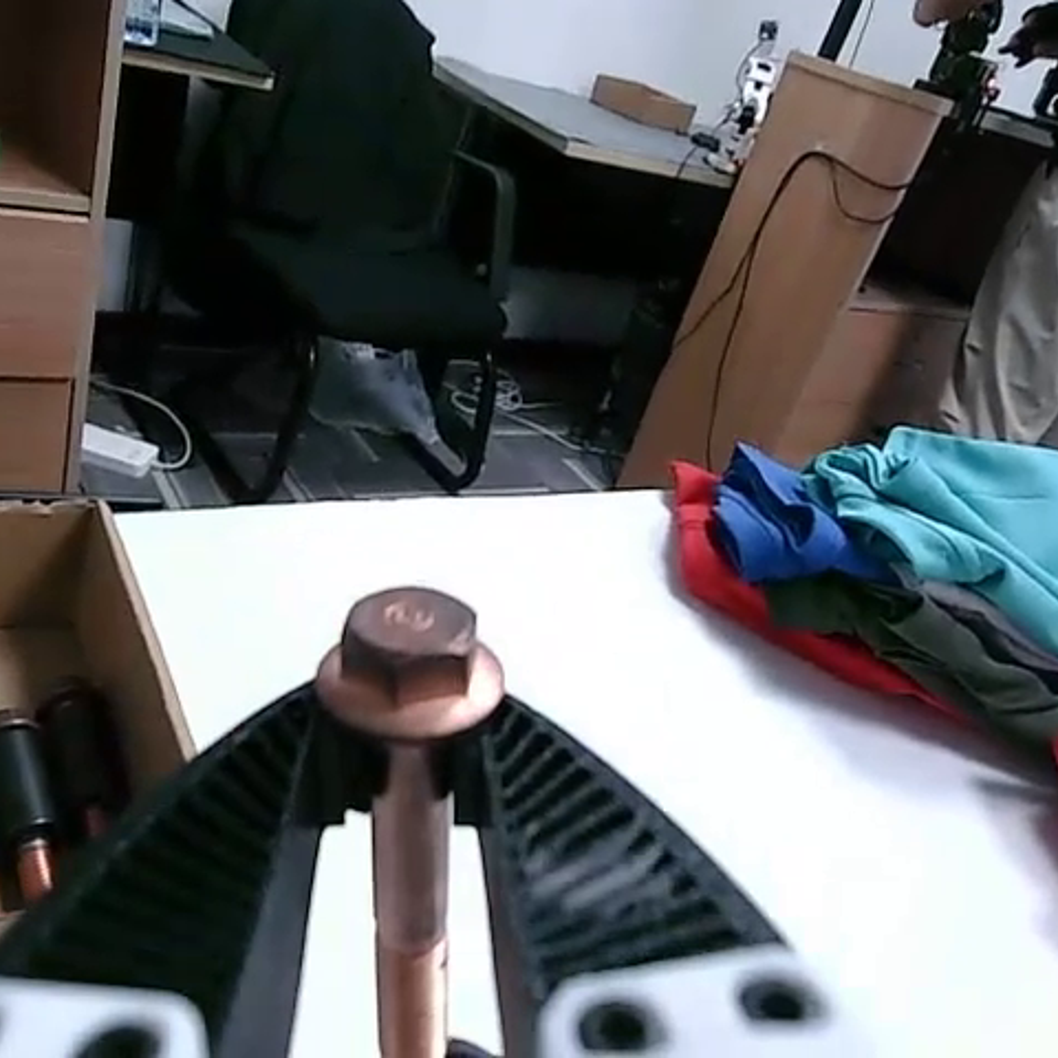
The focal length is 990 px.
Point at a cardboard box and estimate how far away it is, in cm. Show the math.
Pixel: (631, 100)
Endpoints: (593, 84), (691, 123)
Span in pixels = √((691 − 593)² + (123 − 84)²) = 105 px
Actual span ≈ 28.0 cm
Distance from the camera = focal length × actual span / span in pixels = 990 × 28.0 / 105 = 264.0 cm
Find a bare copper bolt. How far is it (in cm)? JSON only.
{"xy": [411, 677], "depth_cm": 11.8}
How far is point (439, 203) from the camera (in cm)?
204.6
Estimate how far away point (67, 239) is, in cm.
106.4
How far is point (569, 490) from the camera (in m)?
2.342
